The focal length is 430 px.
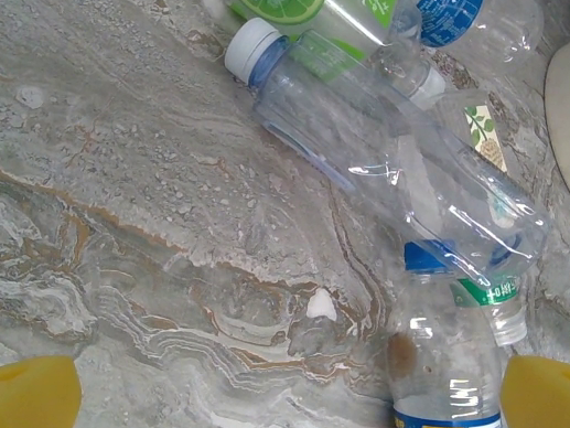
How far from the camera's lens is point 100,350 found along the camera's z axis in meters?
0.18

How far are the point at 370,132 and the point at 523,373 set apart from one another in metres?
0.15

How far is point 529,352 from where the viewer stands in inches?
13.93

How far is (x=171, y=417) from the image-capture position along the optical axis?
195 millimetres

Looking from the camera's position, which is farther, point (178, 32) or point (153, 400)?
point (178, 32)

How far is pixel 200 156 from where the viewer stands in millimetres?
224

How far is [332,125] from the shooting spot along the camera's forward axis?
0.21 meters

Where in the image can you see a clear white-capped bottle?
(365, 118)

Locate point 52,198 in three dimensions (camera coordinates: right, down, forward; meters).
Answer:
(-0.100, -0.007, 0.184)

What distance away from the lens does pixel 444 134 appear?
22.5cm

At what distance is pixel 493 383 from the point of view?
0.24m

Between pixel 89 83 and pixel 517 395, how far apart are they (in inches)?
8.02

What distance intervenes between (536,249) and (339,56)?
14.3 cm

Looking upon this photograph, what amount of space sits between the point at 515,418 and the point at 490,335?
0.629 ft

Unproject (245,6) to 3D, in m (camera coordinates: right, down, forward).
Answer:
(-0.021, -0.112, 0.232)

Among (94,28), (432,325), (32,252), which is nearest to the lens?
(32,252)

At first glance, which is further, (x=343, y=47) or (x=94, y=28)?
(x=343, y=47)

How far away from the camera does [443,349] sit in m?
0.25
